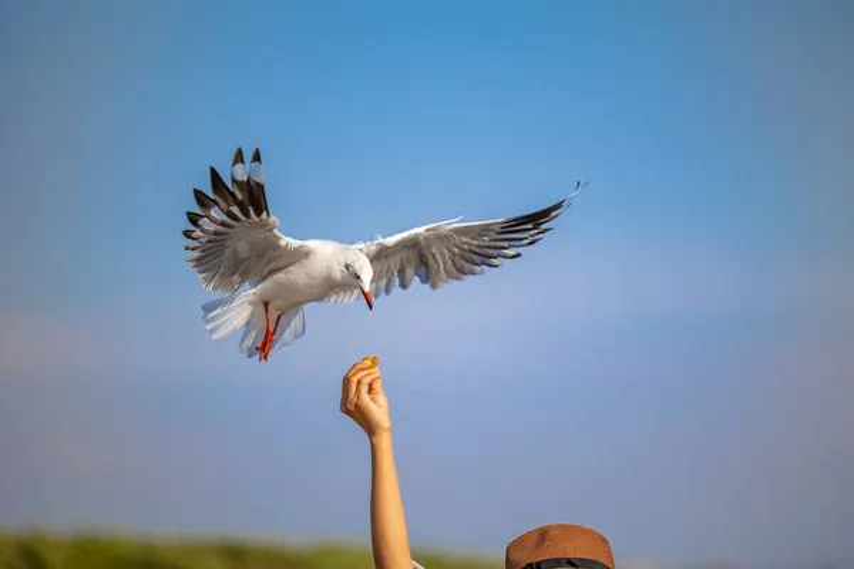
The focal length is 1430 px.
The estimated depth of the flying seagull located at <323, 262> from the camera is 7.2 feet.
